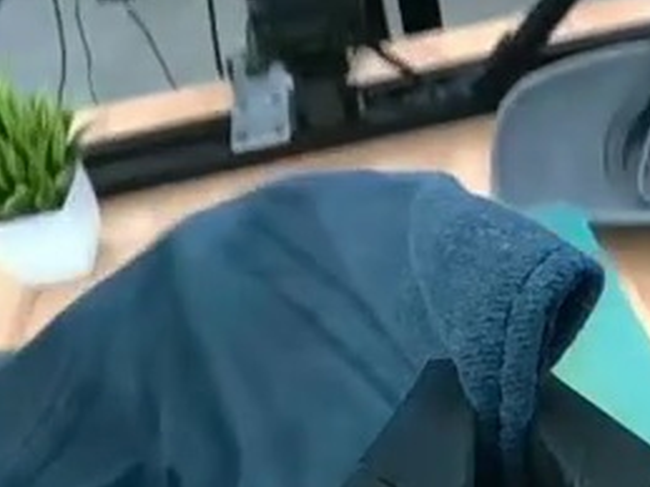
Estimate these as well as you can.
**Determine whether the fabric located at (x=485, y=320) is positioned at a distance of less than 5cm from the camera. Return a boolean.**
False

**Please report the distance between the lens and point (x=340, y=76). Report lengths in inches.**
About 27.1in.

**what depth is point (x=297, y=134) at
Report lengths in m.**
Estimated at 0.699m.

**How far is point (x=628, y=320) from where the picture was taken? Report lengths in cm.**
Roughly 40.1cm.

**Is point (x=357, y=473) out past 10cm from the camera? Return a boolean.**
False

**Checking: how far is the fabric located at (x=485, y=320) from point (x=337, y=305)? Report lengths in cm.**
5.8cm

